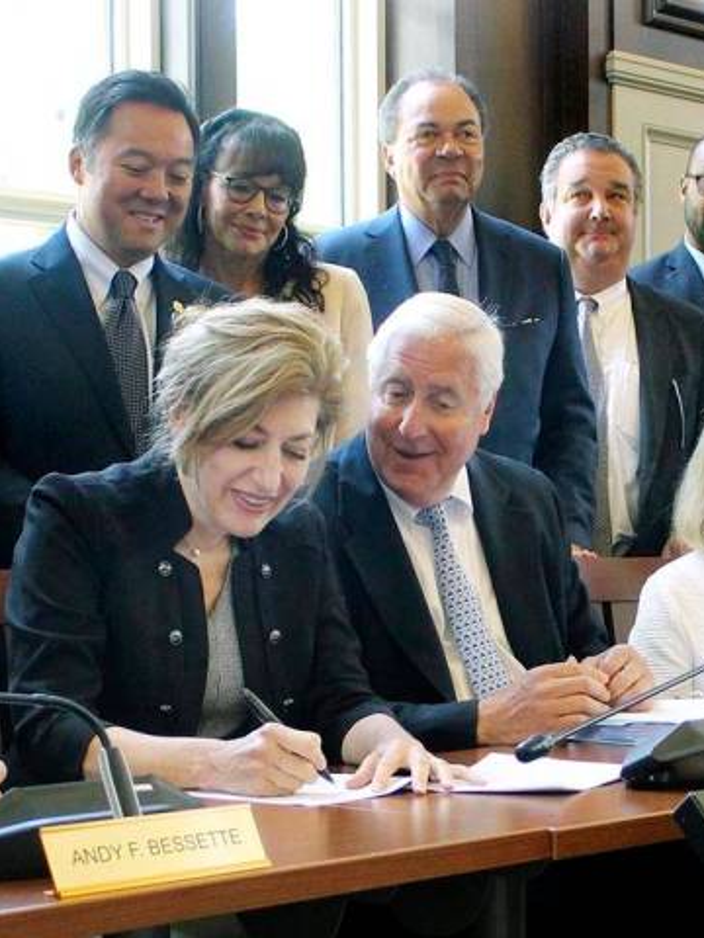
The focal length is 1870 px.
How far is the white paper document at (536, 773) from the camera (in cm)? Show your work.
Endpoints: (466, 773), (620, 773)
Real size ≈ 17.4 cm
Size in pixels = 620 - 466 = 154 px
Distance from the camera = focal length * real size / size in pixels = 1870 * 17.4 / 154 = 211.3 cm
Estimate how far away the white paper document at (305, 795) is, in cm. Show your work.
Endpoints: (192, 796), (411, 777)
Real size ≈ 23.4 cm
Size in pixels = sqrt((411 - 192)^2 + (796 - 777)^2) = 220 px
Distance from the camera = focal length * real size / size in pixels = 1870 * 23.4 / 220 = 198.9 cm
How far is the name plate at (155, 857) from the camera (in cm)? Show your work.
Endpoints: (46, 863), (261, 835)
Real size ≈ 16.8 cm
Size in pixels = sqrt((261 - 46)^2 + (863 - 835)^2) = 217 px
Distance from the camera = focal length * real size / size in pixels = 1870 * 16.8 / 217 = 144.8 cm
